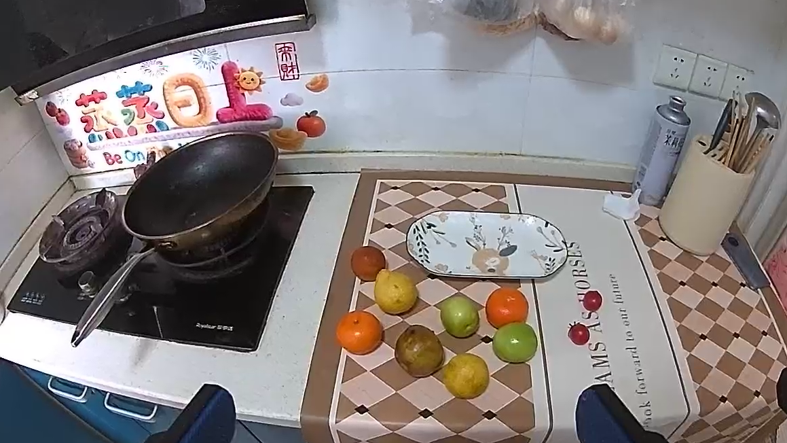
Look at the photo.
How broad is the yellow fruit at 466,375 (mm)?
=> Probably around 59 mm.
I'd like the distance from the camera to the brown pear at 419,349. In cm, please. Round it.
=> About 52 cm from the camera.
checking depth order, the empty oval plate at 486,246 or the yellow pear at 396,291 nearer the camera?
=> The yellow pear is in front.
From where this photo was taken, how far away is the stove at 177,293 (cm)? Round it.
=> Maybe 65 cm.
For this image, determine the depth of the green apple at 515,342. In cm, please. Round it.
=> Looks like 54 cm.
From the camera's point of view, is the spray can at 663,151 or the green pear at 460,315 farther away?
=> The spray can is more distant.
